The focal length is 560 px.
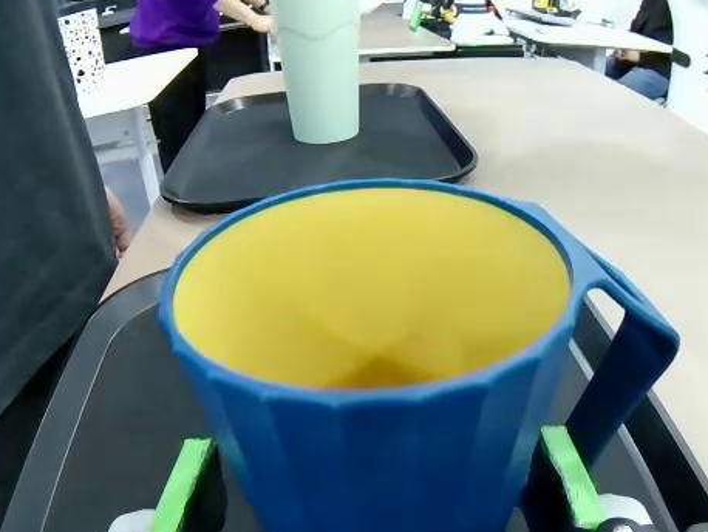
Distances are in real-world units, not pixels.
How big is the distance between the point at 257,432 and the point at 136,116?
0.925 meters

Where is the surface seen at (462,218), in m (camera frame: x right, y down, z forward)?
(0.025, -0.011, 0.125)

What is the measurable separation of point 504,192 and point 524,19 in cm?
199.9

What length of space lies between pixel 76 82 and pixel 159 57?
0.386m

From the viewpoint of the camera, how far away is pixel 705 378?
0.225 metres

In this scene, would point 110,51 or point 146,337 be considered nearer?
point 146,337

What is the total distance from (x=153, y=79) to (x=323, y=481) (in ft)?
3.498

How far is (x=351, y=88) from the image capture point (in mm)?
518

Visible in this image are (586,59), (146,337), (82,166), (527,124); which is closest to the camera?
(146,337)

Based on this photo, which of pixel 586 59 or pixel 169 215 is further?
pixel 586 59

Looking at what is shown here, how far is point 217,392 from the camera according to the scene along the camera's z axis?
0.082m

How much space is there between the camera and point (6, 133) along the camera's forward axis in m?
0.289

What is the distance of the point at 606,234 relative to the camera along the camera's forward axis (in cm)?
34.8

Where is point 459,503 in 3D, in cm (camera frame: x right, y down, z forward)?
(1.8, 4.2, 9.1)

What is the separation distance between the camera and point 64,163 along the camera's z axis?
1.123 feet

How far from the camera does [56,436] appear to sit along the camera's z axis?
0.213m

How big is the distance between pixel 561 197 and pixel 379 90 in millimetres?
355

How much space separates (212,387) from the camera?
0.082 metres

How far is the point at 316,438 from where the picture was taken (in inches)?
3.07

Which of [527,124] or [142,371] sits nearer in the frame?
[142,371]

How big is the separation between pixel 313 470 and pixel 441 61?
2.891ft

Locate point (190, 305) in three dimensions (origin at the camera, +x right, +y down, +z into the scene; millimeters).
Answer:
(-32, 8, 107)

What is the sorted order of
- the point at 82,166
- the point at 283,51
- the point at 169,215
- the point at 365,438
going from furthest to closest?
the point at 283,51, the point at 169,215, the point at 82,166, the point at 365,438
